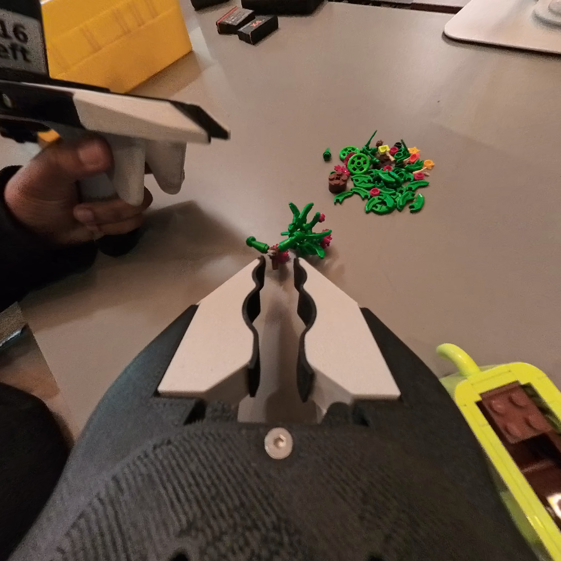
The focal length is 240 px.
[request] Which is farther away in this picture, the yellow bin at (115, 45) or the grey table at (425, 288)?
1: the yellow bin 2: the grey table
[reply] 1
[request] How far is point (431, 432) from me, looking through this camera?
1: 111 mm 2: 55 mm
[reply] 2
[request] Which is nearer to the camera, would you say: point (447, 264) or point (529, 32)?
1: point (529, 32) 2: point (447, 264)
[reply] 2
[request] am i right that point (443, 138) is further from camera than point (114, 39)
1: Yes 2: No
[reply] 2
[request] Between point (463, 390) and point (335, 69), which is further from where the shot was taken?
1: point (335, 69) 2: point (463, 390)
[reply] 1
